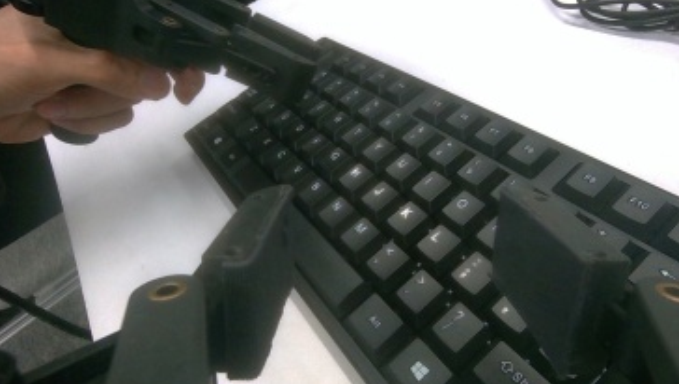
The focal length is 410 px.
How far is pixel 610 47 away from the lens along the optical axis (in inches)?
9.09

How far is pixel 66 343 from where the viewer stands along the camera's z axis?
1045 mm

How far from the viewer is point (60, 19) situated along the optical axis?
0.578 ft

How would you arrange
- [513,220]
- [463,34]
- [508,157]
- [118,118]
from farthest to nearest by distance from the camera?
[463,34] → [118,118] → [508,157] → [513,220]

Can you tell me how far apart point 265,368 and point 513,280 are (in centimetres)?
12.0

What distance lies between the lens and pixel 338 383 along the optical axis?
0.157 meters

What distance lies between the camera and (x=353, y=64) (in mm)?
264

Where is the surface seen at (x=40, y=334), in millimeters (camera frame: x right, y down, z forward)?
(-778, 372, 1091)

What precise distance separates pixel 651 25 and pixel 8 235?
1510mm

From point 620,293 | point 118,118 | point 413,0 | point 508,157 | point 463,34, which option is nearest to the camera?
point 620,293

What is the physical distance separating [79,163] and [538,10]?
36.9 centimetres

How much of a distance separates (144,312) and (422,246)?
116 millimetres

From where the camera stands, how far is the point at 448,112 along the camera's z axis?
0.207 metres

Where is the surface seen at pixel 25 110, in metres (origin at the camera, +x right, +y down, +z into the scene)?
(-0.156, -0.041, 0.207)

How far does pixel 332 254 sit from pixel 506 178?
0.080 m

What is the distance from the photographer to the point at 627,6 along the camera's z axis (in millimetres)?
240

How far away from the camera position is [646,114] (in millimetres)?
192

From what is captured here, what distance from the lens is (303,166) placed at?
0.215m

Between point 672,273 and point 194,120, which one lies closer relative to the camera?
point 672,273

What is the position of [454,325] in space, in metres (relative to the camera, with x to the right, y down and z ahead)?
(0.039, 0.045, 0.137)

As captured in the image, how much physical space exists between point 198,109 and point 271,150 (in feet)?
0.422

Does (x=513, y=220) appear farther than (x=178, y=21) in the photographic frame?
No
